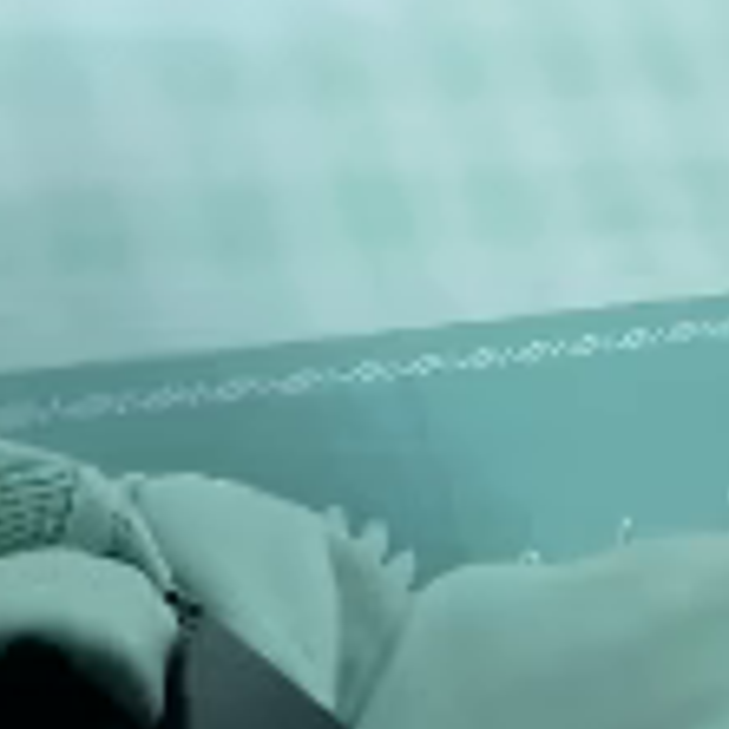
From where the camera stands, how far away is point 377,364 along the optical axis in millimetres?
707

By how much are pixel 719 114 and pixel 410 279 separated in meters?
0.26

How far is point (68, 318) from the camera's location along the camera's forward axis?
2.071ft

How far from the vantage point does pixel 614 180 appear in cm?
83.4

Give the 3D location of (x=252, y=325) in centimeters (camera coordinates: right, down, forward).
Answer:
(-4.8, -1.7, 67.9)

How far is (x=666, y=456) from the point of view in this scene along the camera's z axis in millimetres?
781

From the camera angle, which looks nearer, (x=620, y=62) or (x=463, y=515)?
(x=463, y=515)

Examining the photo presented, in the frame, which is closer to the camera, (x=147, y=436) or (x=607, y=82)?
(x=147, y=436)

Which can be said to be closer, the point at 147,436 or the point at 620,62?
the point at 147,436

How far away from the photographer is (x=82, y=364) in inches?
24.64

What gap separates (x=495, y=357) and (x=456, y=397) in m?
0.03

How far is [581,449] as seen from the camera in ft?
2.47

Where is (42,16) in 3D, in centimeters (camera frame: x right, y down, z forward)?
(-14.1, -15.4, 68.9)

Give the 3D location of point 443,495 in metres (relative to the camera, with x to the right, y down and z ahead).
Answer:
(0.034, 0.057, 0.697)

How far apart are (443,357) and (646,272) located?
14.8 centimetres

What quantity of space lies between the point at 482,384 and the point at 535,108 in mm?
169

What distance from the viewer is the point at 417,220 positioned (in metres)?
0.75

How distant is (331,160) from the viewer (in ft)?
2.42

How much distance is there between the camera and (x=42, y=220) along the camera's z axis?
2.114 ft

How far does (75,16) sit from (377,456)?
237 mm

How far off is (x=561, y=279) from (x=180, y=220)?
0.21 meters
